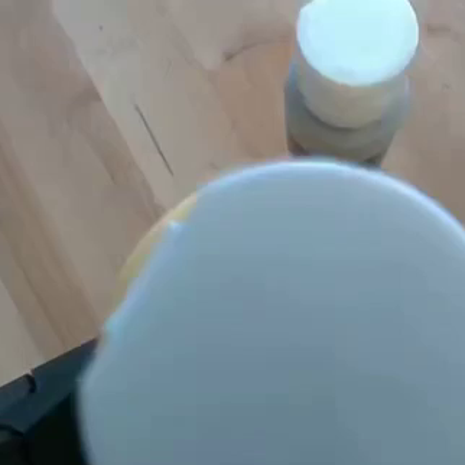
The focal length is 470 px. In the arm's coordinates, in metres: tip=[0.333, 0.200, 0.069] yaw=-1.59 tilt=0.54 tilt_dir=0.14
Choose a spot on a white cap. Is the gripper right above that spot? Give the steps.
White cap: at (357, 35)
Where the gripper would land: (331, 334)
Gap right in the picture ≈ 0.006 m
Gap up in the picture ≈ 0.063 m
Picture right, in the arm's axes = (cos(yaw), sin(yaw)) = (cos(-1.59), sin(-1.59)) = (-0.019, -1.000)
Picture up, in the arm's axes = (-sin(yaw), cos(yaw)) = (1.000, -0.019)
Move = gap right × picture right + gap up × picture up = 0.006 × (-0.019, -1.000) + 0.063 × (1.000, -0.019) = (0.063, -0.007) m
New position = tip + move = (0.333, 0.200) + (0.063, -0.007) = (0.396, 0.193) m
Distance to move = √(0.063² + (-0.007)²) = 0.063 m
Lined up (within 0.02 m)? 0.063 ≥ 0.02, so no
